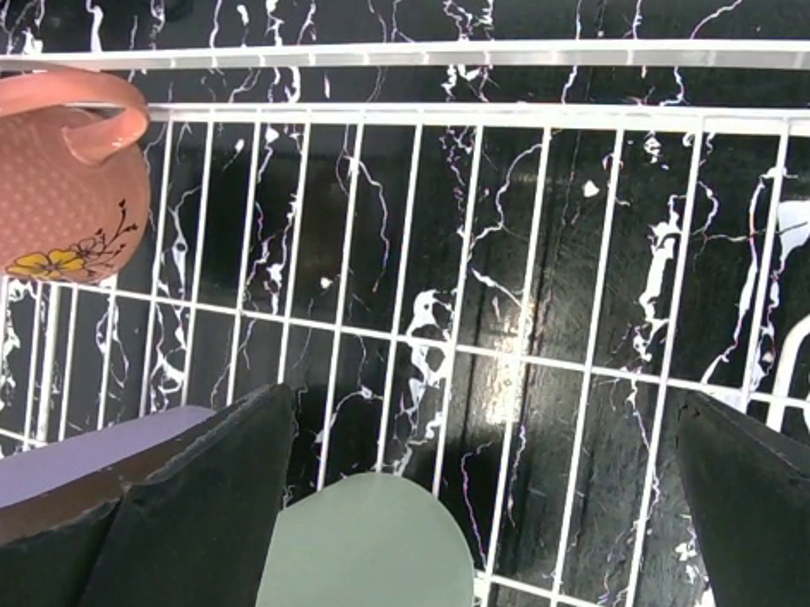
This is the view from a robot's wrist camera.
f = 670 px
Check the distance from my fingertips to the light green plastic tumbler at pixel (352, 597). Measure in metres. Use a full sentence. Distance from the claw tips to the light green plastic tumbler at pixel (352, 597) is estimated at 0.088 m.
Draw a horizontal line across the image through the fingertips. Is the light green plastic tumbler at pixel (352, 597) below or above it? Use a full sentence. In the image, the light green plastic tumbler at pixel (352, 597) is below the fingertips.
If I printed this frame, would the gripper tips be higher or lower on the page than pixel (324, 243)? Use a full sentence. The gripper tips are lower in the frame.
